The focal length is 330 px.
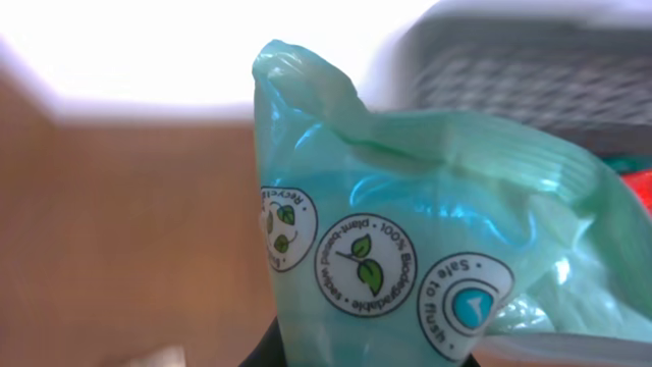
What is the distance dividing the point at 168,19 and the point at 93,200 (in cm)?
30.2

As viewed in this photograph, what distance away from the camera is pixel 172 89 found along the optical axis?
0.587 m

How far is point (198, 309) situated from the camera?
0.447m

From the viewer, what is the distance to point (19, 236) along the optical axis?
49.2 centimetres

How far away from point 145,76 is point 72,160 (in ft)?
0.608

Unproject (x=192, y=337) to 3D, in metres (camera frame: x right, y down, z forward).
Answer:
(-0.179, 0.202, 0.431)

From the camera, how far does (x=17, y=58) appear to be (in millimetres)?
538

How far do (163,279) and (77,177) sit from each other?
0.240m

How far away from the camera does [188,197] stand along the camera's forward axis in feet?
1.708

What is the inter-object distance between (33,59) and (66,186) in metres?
0.219

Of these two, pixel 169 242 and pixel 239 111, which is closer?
pixel 169 242

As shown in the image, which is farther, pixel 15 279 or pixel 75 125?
pixel 75 125

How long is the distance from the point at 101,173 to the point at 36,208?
104 millimetres

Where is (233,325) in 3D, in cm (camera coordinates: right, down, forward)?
(-12.5, 18.8, 43.8)

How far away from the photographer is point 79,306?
0.448 m

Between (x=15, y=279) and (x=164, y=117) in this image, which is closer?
(x=15, y=279)

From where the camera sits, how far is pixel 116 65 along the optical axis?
54.0 cm

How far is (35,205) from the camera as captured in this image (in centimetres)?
51.4

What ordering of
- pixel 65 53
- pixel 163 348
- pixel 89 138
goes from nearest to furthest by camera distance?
pixel 163 348
pixel 65 53
pixel 89 138

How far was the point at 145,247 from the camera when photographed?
0.485 m

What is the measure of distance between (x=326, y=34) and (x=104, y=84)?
42.0 cm

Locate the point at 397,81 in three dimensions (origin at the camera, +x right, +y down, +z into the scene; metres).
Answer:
(0.109, -0.162, 0.518)

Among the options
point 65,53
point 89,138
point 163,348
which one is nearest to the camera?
point 163,348
